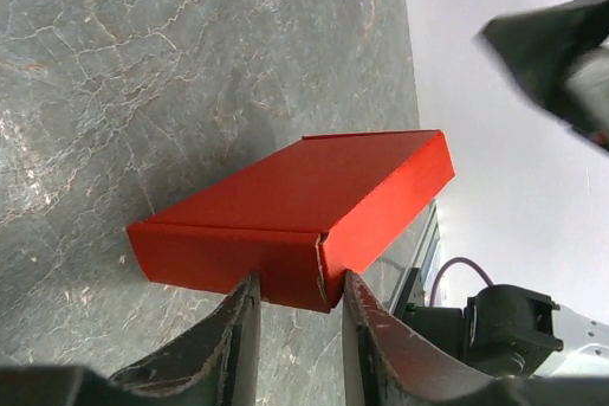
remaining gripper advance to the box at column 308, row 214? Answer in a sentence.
Along where the gripper points, the separation between its tips and the box at column 308, row 214 is 1.8 cm.
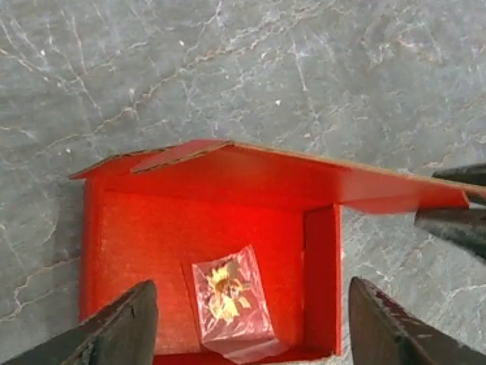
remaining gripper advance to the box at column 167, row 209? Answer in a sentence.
Along where the gripper points, the separation between its tips and the box at column 167, row 209 is 8.2 cm.
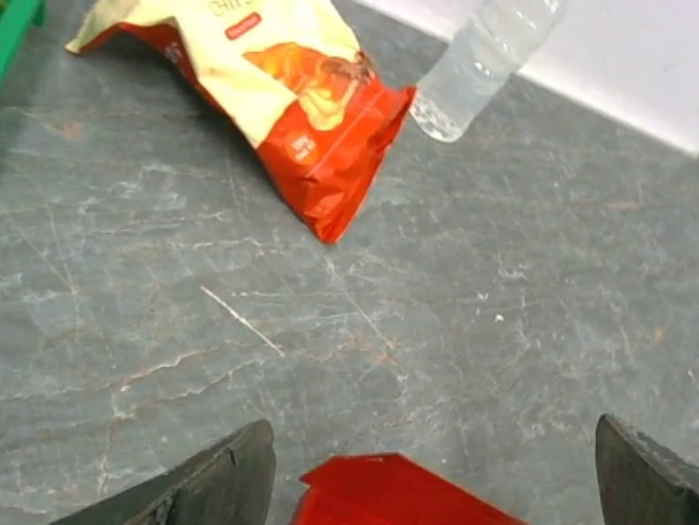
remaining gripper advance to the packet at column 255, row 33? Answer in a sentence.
Along where the gripper points, the separation between its tips and the packet at column 255, row 33 is 41.3 cm.
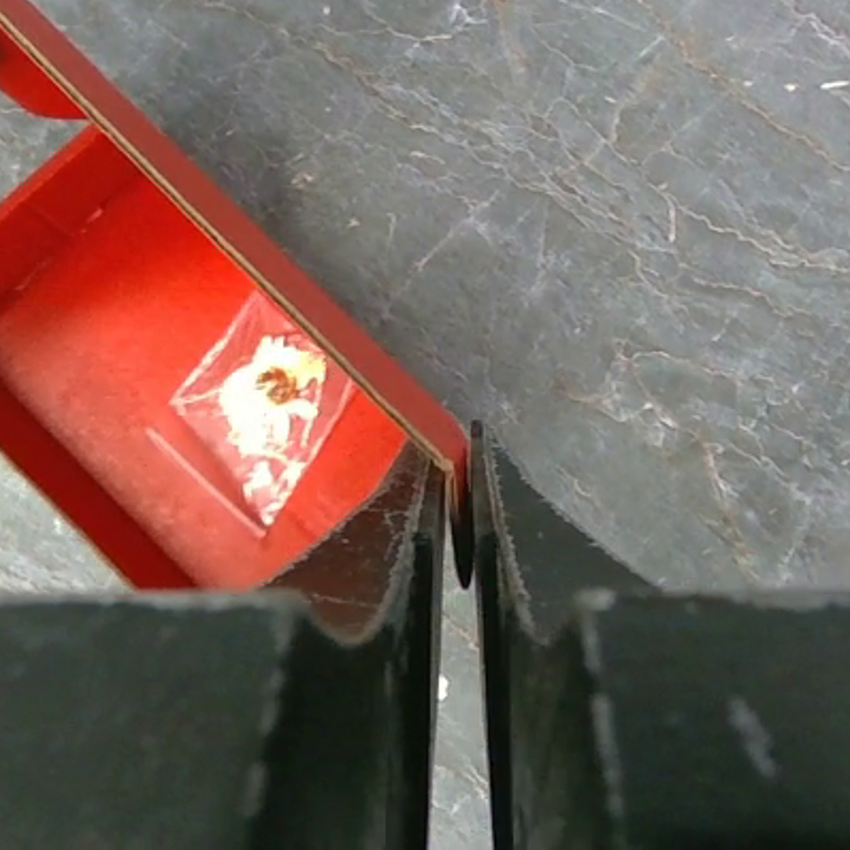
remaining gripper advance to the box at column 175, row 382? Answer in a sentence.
Along where the gripper points, the separation between its tips and the box at column 175, row 382 is 5.6 cm.
